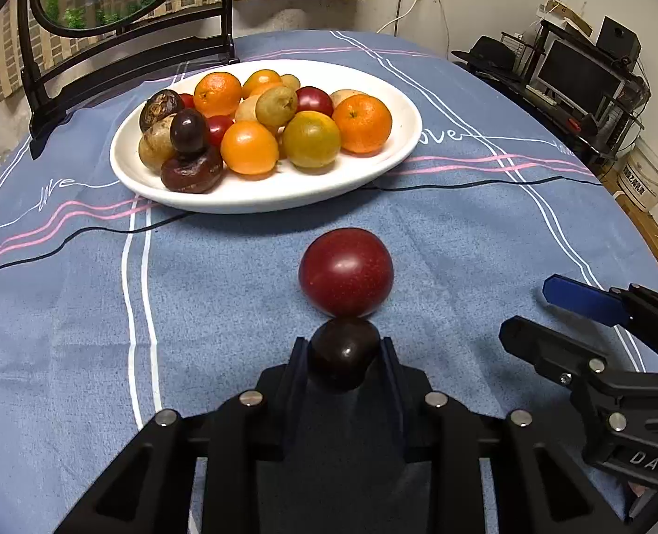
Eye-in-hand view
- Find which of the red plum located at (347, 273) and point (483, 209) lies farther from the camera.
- Point (483, 209).
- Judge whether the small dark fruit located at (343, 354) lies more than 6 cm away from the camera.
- Yes.
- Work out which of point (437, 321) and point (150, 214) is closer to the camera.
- Point (437, 321).
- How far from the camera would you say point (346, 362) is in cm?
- Approx. 10.5 cm.
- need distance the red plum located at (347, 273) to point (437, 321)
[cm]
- Approx. 5.9 cm.
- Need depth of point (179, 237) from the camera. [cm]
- Approx. 15.7 cm.
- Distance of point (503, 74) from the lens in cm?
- Approx. 78.2 cm.
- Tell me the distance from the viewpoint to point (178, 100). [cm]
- Approx. 18.9 cm.
